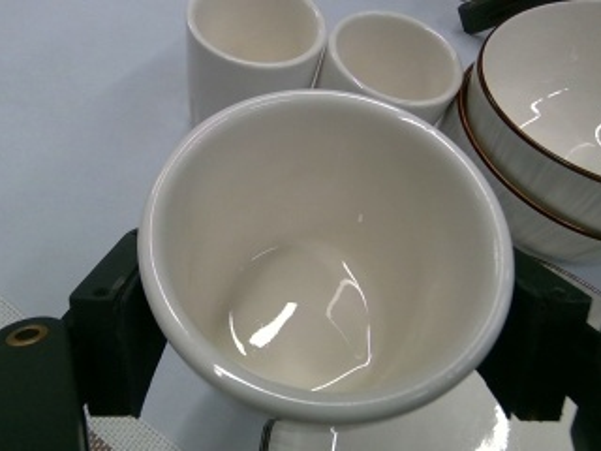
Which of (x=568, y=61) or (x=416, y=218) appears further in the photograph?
(x=568, y=61)

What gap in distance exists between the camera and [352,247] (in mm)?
114

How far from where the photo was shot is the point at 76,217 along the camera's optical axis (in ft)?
0.621

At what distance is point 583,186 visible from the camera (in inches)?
5.88

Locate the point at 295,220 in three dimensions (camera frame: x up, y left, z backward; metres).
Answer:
(0.001, 0.001, -0.112)

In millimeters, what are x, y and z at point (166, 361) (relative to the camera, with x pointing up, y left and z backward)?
(-57, 57, -168)

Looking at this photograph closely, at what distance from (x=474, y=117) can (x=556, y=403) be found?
12.9 cm

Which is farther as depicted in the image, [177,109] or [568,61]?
[177,109]

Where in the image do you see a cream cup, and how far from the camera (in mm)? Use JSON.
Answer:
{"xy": [323, 254], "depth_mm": 119}

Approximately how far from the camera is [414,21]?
0.661ft

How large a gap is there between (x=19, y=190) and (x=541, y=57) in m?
0.260

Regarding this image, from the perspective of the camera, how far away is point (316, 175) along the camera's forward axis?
99 mm

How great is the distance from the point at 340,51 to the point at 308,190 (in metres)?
0.119

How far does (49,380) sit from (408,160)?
0.078 m

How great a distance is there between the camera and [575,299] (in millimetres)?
71

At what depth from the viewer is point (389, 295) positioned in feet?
0.341

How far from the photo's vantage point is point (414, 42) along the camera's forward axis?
0.672 feet

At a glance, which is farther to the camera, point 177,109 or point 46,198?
point 177,109
